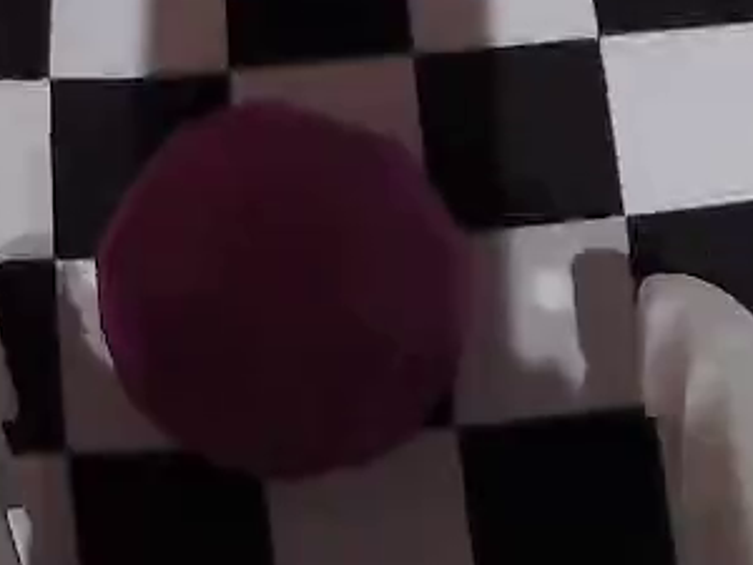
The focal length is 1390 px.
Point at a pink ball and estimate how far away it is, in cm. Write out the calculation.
Position in the image: (282, 257)
Endpoints: (101, 241), (461, 344)
Size in the image = sqrt((461 - 101)^2 + (344 - 241)^2) = 374 px
True size: about 3.3 cm
Depth = focal length * true size / size in the image = 1390 * 3.3 / 374 = 12.3 cm
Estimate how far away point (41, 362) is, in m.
0.13
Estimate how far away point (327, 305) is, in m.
0.11
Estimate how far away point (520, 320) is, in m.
0.14
